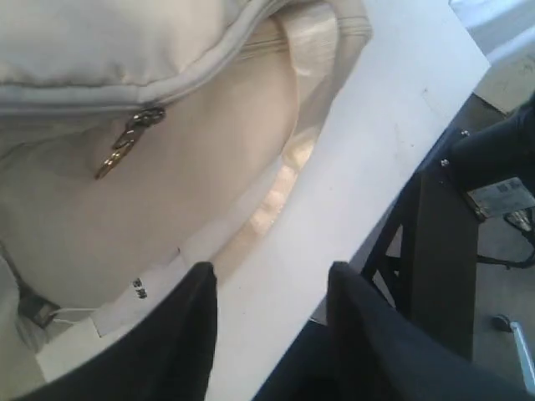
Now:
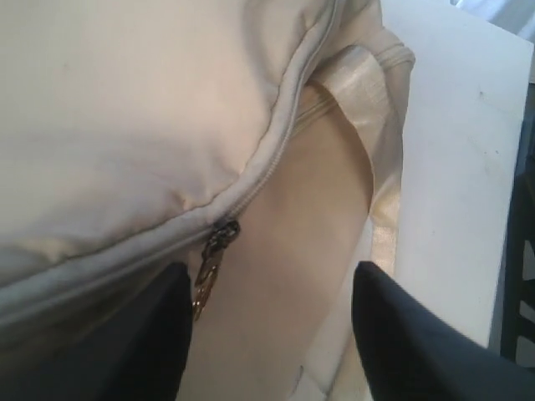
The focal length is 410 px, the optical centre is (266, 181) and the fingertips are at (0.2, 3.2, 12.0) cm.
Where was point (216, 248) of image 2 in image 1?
[139, 124]
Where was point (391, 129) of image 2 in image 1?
[326, 89]
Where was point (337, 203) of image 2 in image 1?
[258, 131]
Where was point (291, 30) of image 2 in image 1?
out of view
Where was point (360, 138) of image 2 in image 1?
[297, 85]
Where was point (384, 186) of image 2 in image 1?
[303, 134]
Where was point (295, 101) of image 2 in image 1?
[249, 30]
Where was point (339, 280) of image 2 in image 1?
[239, 192]
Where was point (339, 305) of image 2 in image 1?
[231, 215]
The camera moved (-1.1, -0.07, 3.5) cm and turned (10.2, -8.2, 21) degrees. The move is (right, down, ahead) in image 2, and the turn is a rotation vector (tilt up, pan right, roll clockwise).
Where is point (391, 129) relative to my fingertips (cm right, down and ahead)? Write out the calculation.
Match in image 1: (326, 89)
Lens distortion: small
Corrected for the turn = (326, 89) rotated by (-10.2, 8.2, -21) degrees = (360, 135)
Shift in x = 360 - 391 = -31 px
Pixels from centre = 360 - 266 = 94 px
Depth = (focal length * move right - pixels from centre * move ahead) / shift = (410 * (-1.1) - 94 * 3.5) / (-31) = (-451 - 329) / (-31) = -780 / (-31) = 25.2 cm
Right of the camera = (x - centre x) * depth / focal length = (391 - 266) * 25.2 / 410 = 7.7 cm
Down from the camera = (y - centre y) * depth / focal length = (129 - 181) * 25.2 / 410 = -3.2 cm
Offset = (right, down, depth) - fingertips = (7.7, -3.2, 25.2) - (0.2, 3.2, 12.0) = (7.5, -6.4, 13.2) cm
Between the fingers? no
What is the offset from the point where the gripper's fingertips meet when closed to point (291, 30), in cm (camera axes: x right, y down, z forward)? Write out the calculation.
Match in image 1: out of view, so can't triangulate
Estimated depth ≈ 18.0 cm
Right of the camera = (x - centre x) * depth / focal length = (291 - 266) * 18.0 / 410 = 1.1 cm
Down from the camera = (y - centre y) * depth / focal length = (30 - 181) * 18.0 / 410 = -6.6 cm
Offset = (right, down, depth) - fingertips = (1.1, -6.6, 18.0) - (0.2, 3.2, 12.0) = (0.9, -9.8, 6.0) cm
Between the fingers? no
